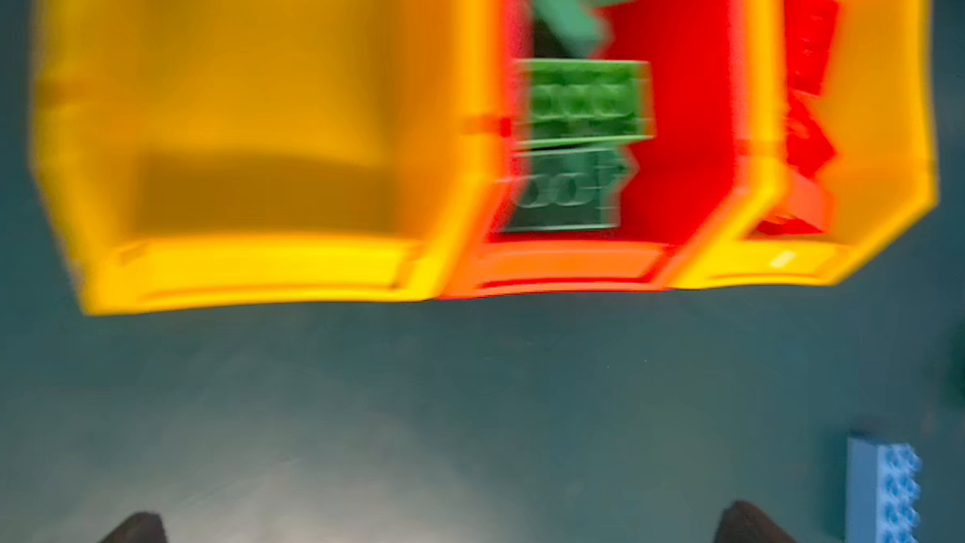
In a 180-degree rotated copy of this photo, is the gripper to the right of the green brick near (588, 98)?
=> Yes.
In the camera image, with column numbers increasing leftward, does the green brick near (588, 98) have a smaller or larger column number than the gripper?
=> Smaller.
